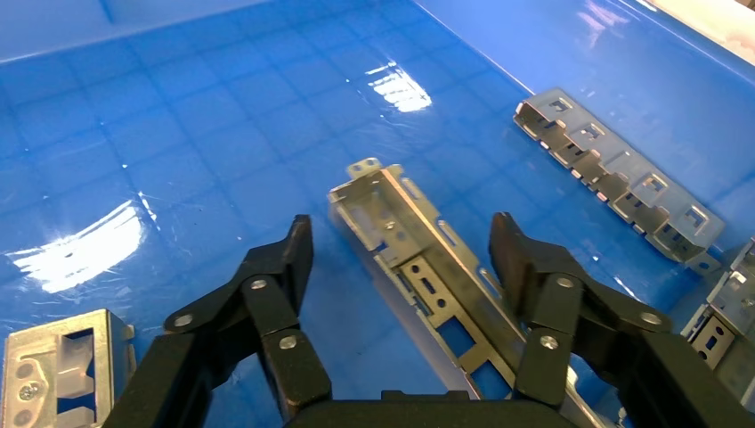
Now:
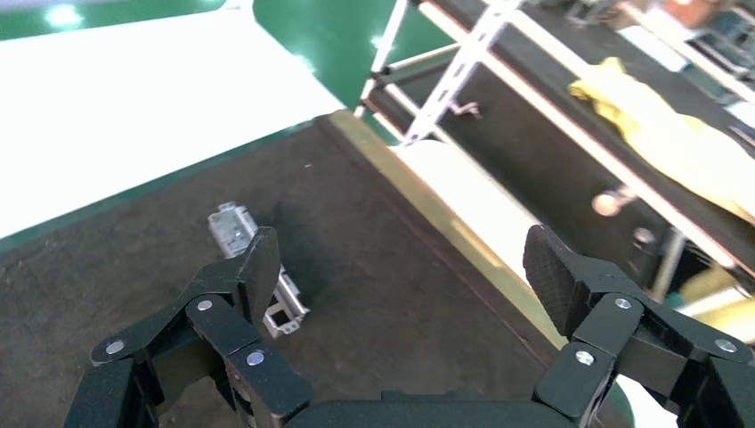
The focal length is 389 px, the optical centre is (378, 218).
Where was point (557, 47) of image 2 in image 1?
out of view
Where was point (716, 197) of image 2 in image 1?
out of view
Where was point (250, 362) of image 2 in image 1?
on the gripper
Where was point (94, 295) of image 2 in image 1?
out of view
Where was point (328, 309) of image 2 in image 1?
out of view
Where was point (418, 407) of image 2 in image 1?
on the gripper
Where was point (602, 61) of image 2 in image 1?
out of view
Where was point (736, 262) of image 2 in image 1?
out of view
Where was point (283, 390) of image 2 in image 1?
on the gripper
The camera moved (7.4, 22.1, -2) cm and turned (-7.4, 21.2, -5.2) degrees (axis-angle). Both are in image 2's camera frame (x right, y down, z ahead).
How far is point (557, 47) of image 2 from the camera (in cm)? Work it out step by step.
In image 1: out of view, so can't triangulate
Depth by eye ~ 85.2 cm
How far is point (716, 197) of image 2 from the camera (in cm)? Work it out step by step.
In image 1: out of view, so can't triangulate
Depth by eye ~ 76.1 cm
